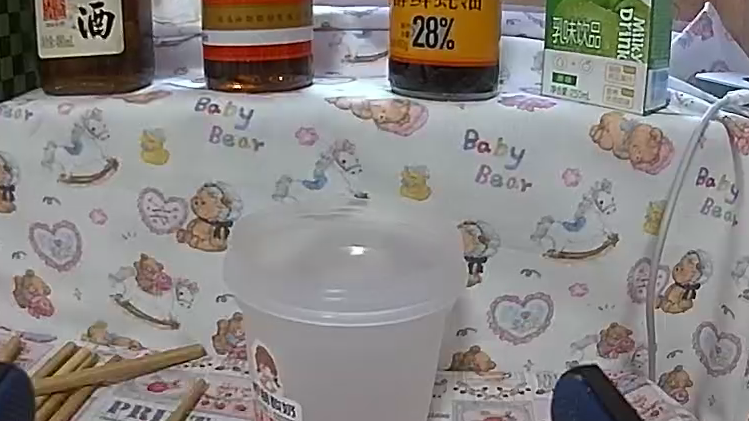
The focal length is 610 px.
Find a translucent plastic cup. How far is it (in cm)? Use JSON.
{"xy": [344, 345], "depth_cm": 20.7}
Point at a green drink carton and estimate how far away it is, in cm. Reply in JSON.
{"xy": [608, 4], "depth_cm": 27.4}
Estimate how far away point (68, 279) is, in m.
0.344
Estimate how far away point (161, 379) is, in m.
0.318
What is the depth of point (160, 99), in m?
0.309
